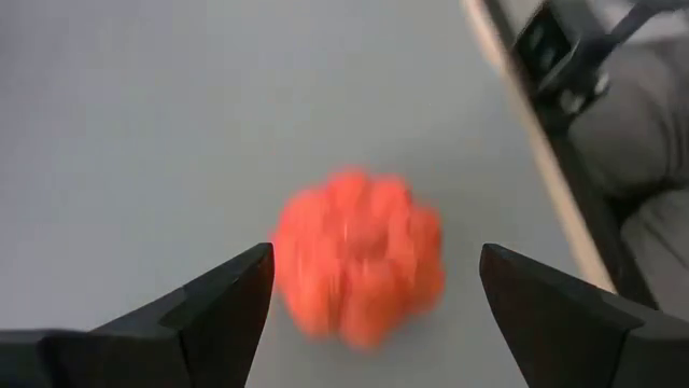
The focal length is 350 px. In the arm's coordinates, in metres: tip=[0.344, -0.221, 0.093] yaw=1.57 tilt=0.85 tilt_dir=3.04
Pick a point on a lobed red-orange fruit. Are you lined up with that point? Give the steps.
Lobed red-orange fruit: at (359, 268)
Spot straight below the gripper: (366, 280)
Gap right in the image ≈ -0.003 m
Gap up in the image ≈ 0.004 m
Image right, in the arm's axes = (cos(yaw), sin(yaw)) = (cos(1.57), sin(1.57)) = (0.001, 1.000)
Image up, in the arm's axes = (-sin(yaw), cos(yaw)) = (-1.000, 0.001)
Move = gap right × image right + gap up × image up = -0.003 × (0.001, 1.000) + 0.004 × (-1.000, 0.001) = (-0.004, -0.003) m
New position = tip + move = (0.344, -0.221) + (-0.004, -0.003) = (0.340, -0.224) m
Distance to move = √((-0.004)² + (-0.003)²) = 0.005 m
Lined up (within 0.02 m)? 0.005 < 0.02, so yes
